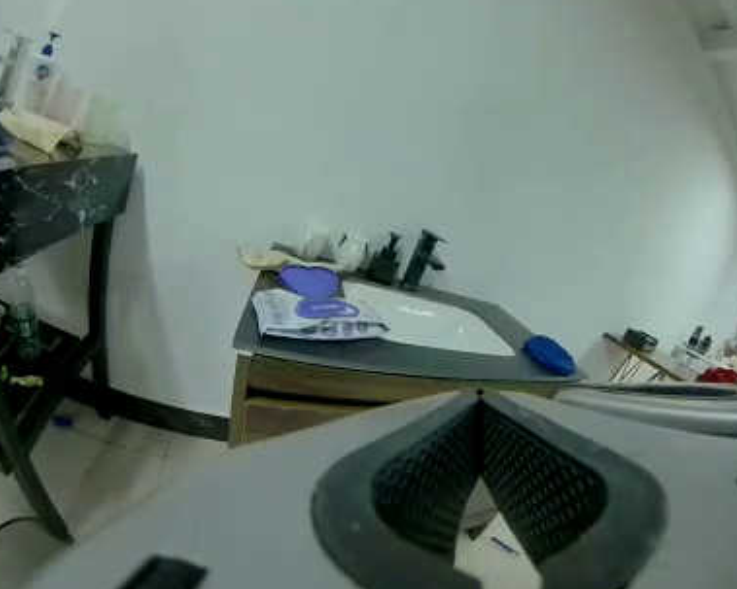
Q: Report the depth value at the pack at pixel (317, 319).
A) 47.1 centimeters
B) 66.0 centimeters
A: A)
Q: Please tell me the depth of the spot at pixel (619, 179) as seen from the camera.
A) 94.4 centimeters
B) 48.9 centimeters
A: A)
Q: Less than 4 centimeters between the lens and the spot at pixel (531, 451)?
A) Yes
B) No
A: B)
Q: Where along the depth axis is the spot at pixel (296, 381), counting from the camera?
A) 9.1 centimeters
B) 43.6 centimeters
C) 19.9 centimeters
A: B)
Q: Where along the depth axis is the spot at pixel (378, 327), counting from the camera?
A) 77.7 centimeters
B) 53.3 centimeters
A: B)
Q: For this image, is the camera closer to the spot at pixel (545, 10) or not, when compared with the spot at pixel (702, 247)?
A) Yes
B) No
A: A)
Q: Give the depth of the spot at pixel (720, 265) relative to the camera.
A) 110.6 centimeters
B) 156.6 centimeters
A: B)
Q: Next, the distance between the spot at pixel (702, 247) and the pack at pixel (317, 319).
A) 290.5 centimeters
B) 193.2 centimeters
C) 85.5 centimeters
D) 128.5 centimeters
A: A)
